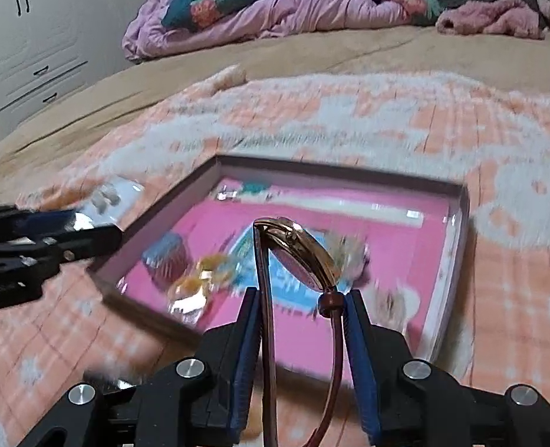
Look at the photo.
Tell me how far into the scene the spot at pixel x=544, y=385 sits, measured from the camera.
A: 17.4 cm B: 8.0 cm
A

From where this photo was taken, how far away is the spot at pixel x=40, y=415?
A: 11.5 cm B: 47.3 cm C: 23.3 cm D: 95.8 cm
C

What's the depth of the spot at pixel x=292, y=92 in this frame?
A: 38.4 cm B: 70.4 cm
B

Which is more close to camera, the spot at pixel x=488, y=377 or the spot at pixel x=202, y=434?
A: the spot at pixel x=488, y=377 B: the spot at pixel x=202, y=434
B

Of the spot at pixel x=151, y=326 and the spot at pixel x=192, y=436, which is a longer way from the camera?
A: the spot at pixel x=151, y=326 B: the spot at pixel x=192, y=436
A

